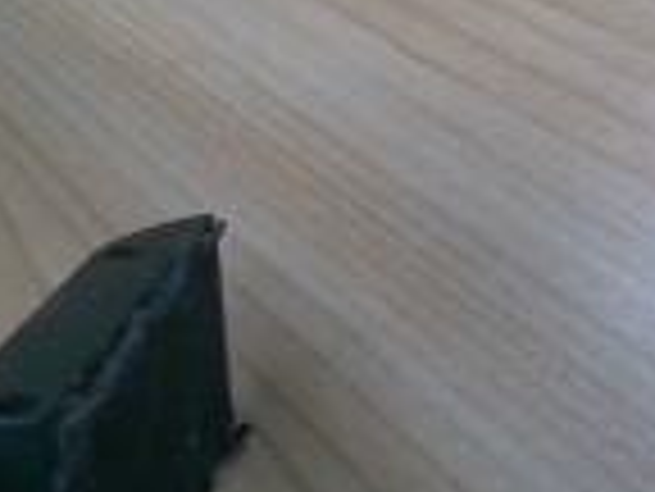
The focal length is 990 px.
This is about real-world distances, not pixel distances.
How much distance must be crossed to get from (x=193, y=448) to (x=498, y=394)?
36mm

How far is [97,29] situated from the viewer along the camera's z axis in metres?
0.14

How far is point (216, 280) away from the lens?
0.09m

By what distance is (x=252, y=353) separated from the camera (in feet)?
0.36

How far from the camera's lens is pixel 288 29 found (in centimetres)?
13.2

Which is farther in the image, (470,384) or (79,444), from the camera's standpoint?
(470,384)

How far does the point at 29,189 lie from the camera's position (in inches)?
4.92

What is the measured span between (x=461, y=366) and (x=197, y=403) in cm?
3.4

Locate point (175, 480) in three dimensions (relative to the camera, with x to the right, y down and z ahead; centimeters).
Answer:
(-1.1, 1.8, 7.9)

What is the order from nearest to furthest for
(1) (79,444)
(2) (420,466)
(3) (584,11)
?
(1) (79,444), (2) (420,466), (3) (584,11)

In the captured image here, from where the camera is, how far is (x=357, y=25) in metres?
0.13

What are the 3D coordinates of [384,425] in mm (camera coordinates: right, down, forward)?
(6, 19, 105)

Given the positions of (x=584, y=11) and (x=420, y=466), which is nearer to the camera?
(x=420, y=466)

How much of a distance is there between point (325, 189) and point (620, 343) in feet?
0.13

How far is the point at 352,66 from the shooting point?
0.418 ft

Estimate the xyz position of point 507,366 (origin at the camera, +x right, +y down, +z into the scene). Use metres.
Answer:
(0.020, 0.013, 0.106)

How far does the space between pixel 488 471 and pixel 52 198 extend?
61mm

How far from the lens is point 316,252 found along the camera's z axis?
4.55 inches

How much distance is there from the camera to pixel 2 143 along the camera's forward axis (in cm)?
12.9

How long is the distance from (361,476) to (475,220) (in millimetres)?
32

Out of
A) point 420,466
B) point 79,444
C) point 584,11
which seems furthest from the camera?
point 584,11

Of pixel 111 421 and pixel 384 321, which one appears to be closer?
pixel 111 421
